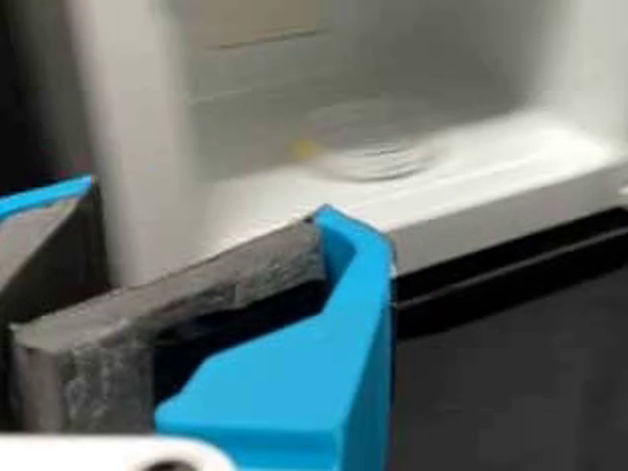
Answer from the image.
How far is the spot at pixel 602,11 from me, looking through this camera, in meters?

Depth: 0.419 meters.

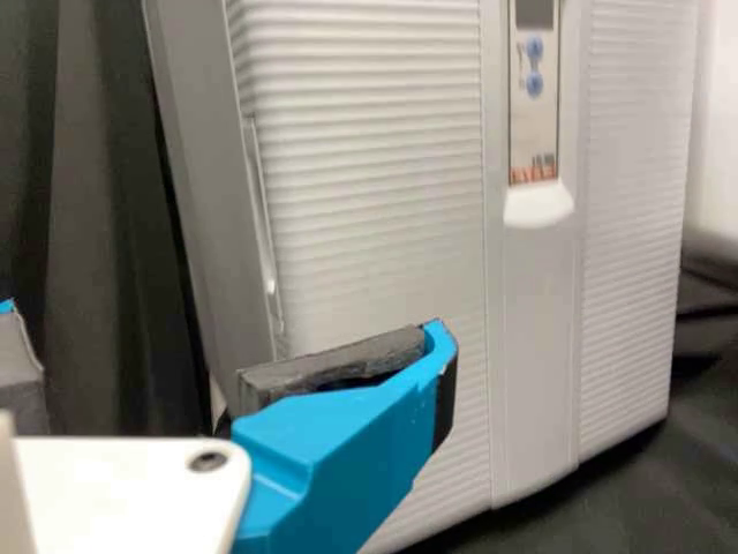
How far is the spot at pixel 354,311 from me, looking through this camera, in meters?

Depth: 0.268 meters.

